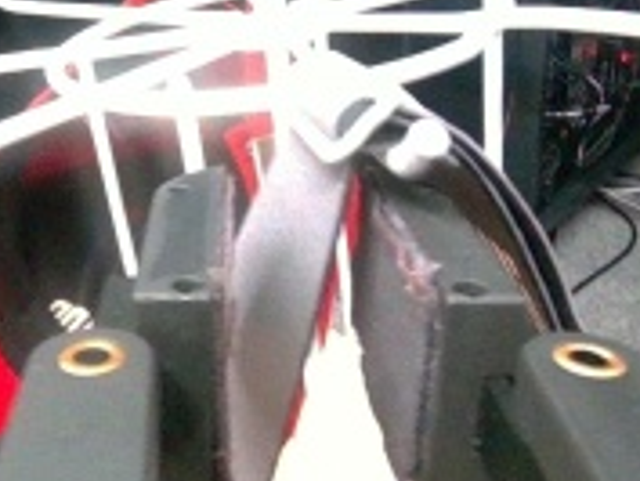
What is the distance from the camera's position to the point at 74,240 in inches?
14.83

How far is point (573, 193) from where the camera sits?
6.248 feet

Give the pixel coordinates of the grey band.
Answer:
(280, 294)

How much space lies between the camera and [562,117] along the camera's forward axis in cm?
180.3

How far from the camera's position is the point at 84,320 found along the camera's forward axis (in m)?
0.385

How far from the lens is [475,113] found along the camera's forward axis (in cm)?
172.4

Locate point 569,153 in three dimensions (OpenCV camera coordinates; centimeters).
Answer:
(55.9, -20.0, 187.0)

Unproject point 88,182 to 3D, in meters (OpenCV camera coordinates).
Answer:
(-0.111, -0.028, 0.366)

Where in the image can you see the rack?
(265,41)

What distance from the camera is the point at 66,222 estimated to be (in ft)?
1.213

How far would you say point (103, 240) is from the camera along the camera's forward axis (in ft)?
1.258

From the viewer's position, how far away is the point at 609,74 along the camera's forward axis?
6.258 feet

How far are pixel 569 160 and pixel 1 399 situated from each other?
5.594 feet
